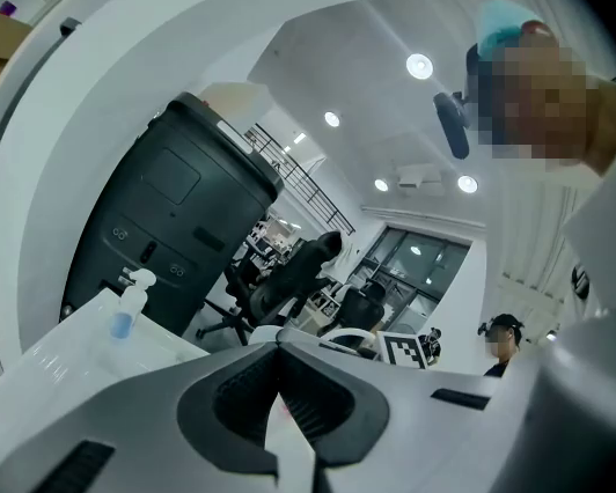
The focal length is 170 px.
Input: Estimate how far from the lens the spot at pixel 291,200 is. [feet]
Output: 19.6
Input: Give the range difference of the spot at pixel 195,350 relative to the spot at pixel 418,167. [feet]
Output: -13.9
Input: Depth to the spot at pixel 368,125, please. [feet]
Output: 14.4
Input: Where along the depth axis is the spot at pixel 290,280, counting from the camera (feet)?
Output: 3.4
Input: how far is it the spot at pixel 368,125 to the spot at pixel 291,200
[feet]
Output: 11.0
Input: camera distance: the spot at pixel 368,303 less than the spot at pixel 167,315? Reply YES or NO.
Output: NO
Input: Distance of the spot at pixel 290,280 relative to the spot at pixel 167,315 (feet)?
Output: 2.2
